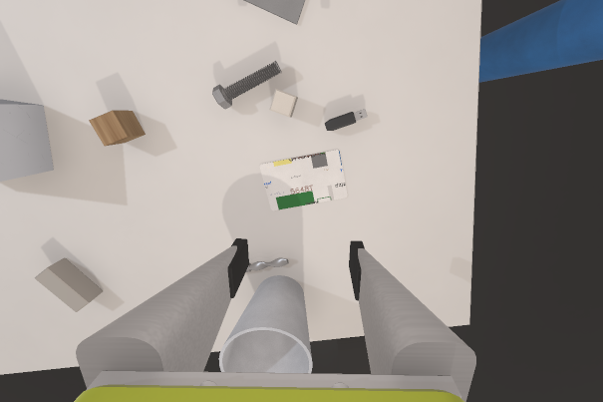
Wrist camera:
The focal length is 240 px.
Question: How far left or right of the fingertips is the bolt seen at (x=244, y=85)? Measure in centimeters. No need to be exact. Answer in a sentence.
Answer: With respect to the gripper tips, the lateral displacement of the bolt seen at (x=244, y=85) is 6cm left.

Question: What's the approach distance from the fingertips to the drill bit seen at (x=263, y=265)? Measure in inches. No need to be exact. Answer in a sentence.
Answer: The fingertips would draw even with the drill bit seen at (x=263, y=265) after a forward move of 4in.

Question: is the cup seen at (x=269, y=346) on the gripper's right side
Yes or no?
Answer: No.

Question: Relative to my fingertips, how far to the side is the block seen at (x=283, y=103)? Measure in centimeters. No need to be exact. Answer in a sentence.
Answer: The lateral offset of the block seen at (x=283, y=103) from the gripper fingertips is 2cm left.

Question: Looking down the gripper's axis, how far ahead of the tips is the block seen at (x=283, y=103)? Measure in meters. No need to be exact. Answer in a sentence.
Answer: The along-axis distance from the fingertips to the block seen at (x=283, y=103) works out to 0.10m.

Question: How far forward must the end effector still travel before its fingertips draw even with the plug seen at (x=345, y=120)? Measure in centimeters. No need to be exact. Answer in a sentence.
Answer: Depth-wise, along the approach, the plug seen at (x=345, y=120) lies in front of the fingers by 11cm.

